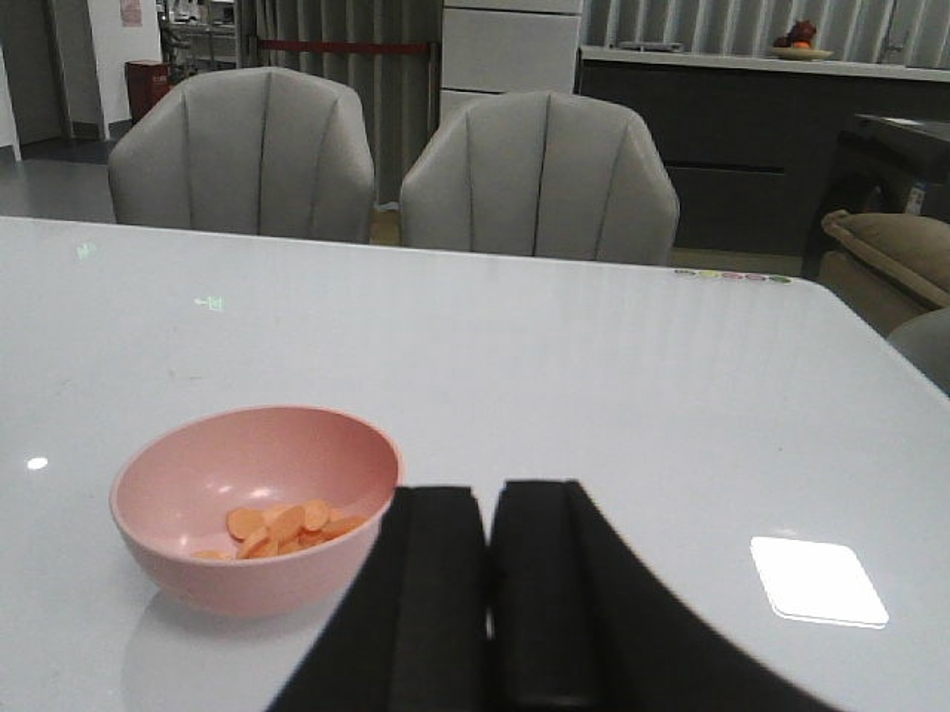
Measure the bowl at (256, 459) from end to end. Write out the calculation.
Actual size ≈ 12.7 cm
Opposite edges: (131, 553), (402, 463)
Apparent size = √((402 − 131)² + (553 − 463)²) = 286 px
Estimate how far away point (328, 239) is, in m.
1.34
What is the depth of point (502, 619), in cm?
9.1
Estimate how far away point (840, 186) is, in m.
1.96
